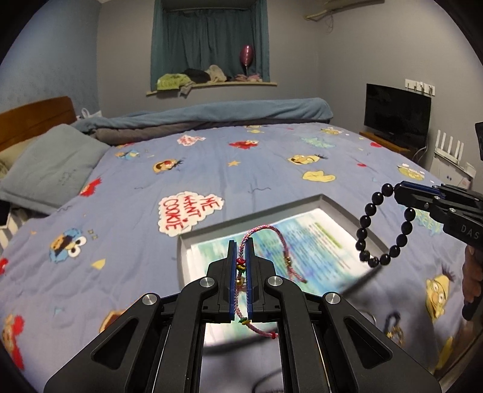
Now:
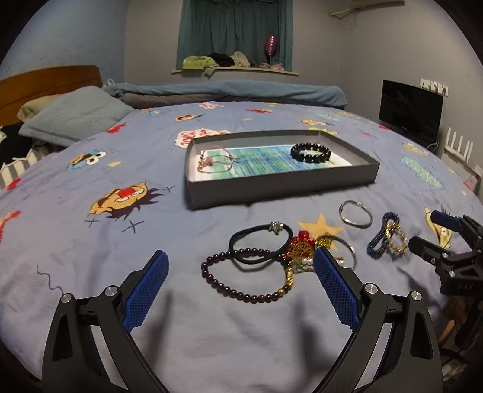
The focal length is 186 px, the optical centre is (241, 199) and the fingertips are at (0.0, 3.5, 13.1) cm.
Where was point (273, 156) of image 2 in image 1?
[274, 247]
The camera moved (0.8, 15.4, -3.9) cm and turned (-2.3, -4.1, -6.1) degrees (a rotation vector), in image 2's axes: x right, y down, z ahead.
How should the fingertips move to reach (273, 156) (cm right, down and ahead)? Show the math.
Match in image 1: (274, 247)
Lens distortion: small
With the camera's turn undone = (274, 247) rotated by (2.3, 4.1, 6.1) degrees = (283, 244)
Shift in y = 244 - 156 = 88 px
Pixels from centre = 244 - 199 = 45 px
Depth = (focal length * move down - pixels from centre * move ahead) / shift = (186 * 15.4 - 45 * (-3.9)) / 88 = (2864.4 - (-175.5)) / 88 = 3039.9 / 88 = 34.5 cm
Right of the camera ≈ 6.1 cm
Down from the camera ≈ -8.3 cm
Offset = (right, down, depth) - fingertips = (6.1, -8.3, 34.5) - (0.0, 3.5, 13.1) = (6.1, -11.8, 21.4) cm
Would the fingertips close on that exact spot? no
